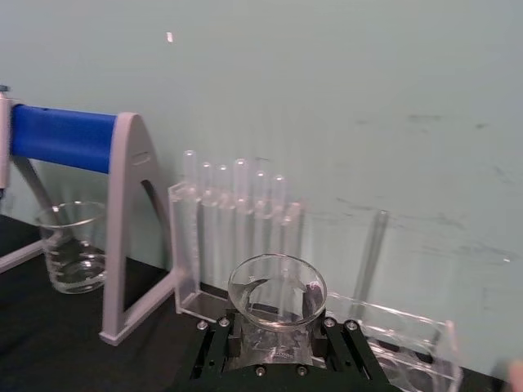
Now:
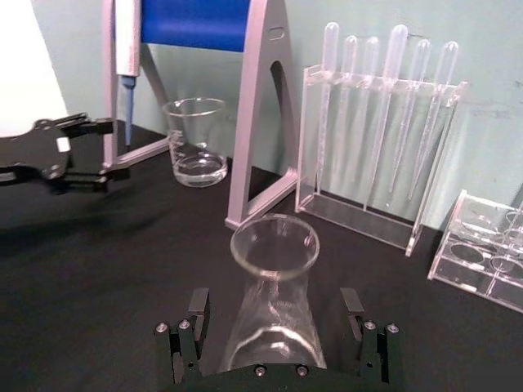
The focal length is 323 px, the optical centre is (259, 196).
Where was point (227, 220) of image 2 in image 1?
[102, 334]
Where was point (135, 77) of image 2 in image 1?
[3, 189]
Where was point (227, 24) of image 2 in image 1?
[93, 147]
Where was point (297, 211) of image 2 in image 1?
[178, 312]
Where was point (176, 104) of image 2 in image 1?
[55, 209]
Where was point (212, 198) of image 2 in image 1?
[91, 307]
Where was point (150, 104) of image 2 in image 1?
[33, 201]
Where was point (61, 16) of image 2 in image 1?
out of view
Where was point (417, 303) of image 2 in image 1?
out of view
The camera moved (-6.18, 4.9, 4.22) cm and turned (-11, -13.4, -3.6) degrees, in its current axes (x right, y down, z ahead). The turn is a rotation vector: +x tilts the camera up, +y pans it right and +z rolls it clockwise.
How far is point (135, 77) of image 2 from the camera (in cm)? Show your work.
Match in image 1: (3, 189)
Lens distortion: small
With the camera's turn undone = (3, 189) rotated by (11, 13.4, 3.6) degrees = (107, 119)
Parallax in y = 119 − 77 = 42 px
Pixels from centre = 119 − 196 = -77 px
Depth = (focal length × move down − pixels from centre × move ahead) / parallax = (323 × 4.9 − (-77) × 4.22) / 42 = (1582.7 − (-324.94)) / 42 = 1907.64 / 42 = 45.4 cm
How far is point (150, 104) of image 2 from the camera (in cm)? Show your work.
Match in image 1: (33, 201)
Lens distortion: small
With the camera's turn undone = (33, 201) rotated by (11, 13.4, 3.6) degrees = (130, 131)
Parallax in y = 131 − 104 = 27 px
Pixels from centre = 131 − 196 = -65 px
Depth = (focal length × move down − pixels from centre × move ahead) / parallax = (323 × 4.9 − (-65) × 4.22) / 27 = (1582.7 − (-274.3)) / 27 = 1857 / 27 = 68.8 cm
